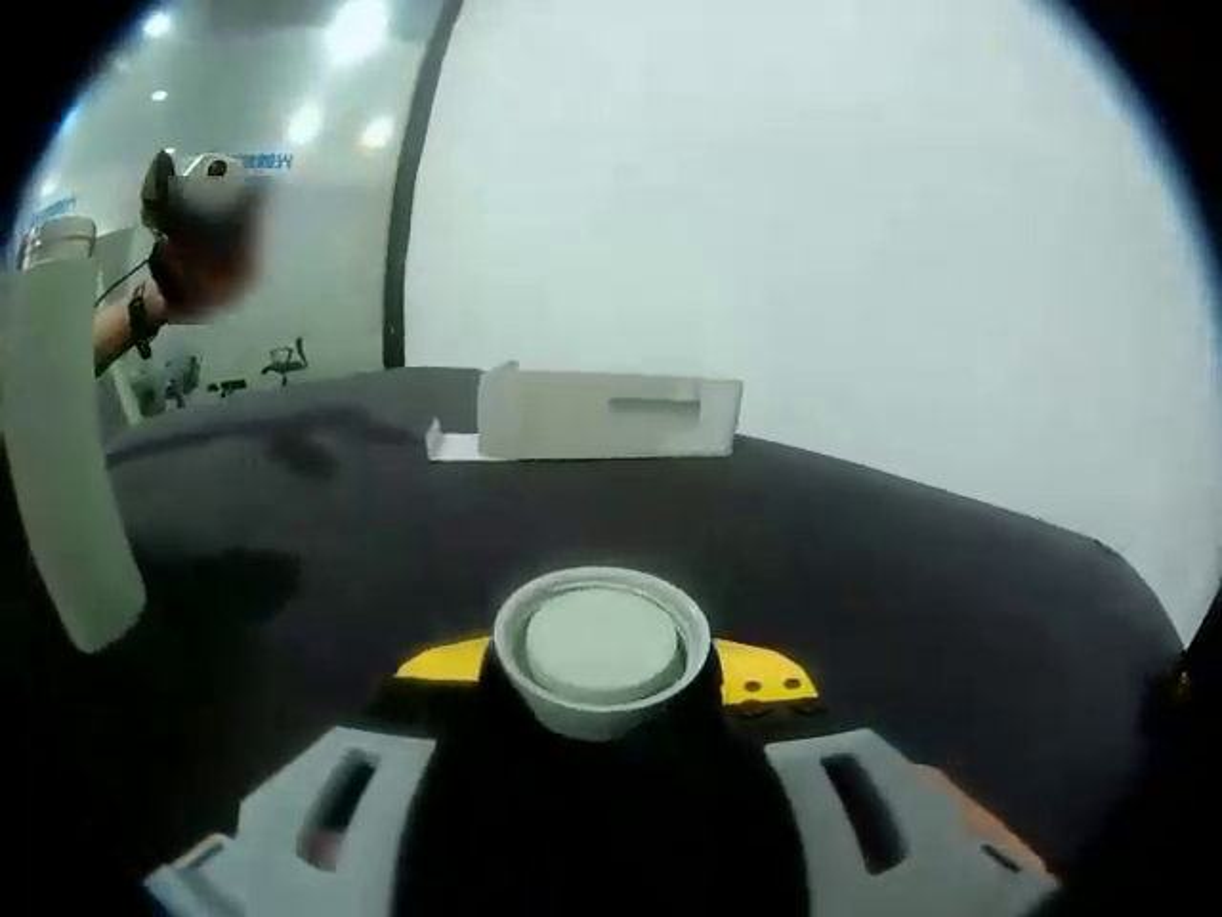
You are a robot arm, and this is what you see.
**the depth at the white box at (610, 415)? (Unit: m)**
0.295

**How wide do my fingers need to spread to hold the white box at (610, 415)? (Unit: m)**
0.063

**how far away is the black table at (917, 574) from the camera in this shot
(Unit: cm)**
16.8

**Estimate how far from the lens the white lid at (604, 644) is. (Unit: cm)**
10.4

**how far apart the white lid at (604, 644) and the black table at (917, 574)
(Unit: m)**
0.184

